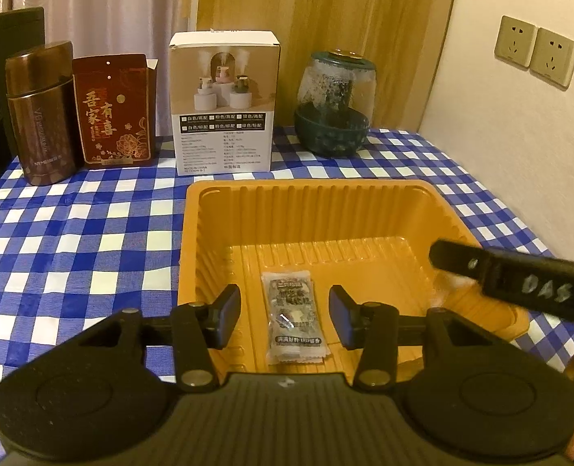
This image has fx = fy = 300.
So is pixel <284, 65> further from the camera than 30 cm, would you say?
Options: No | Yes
Yes

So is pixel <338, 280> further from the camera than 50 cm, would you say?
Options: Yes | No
No

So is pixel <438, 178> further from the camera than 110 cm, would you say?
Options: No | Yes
No

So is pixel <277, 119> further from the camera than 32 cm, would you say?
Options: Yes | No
Yes

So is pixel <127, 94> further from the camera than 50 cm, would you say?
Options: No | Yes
No

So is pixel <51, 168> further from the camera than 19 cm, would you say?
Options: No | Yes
Yes

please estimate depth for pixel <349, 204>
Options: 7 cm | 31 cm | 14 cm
31 cm

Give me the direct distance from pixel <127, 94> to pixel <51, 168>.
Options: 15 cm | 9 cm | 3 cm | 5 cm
15 cm

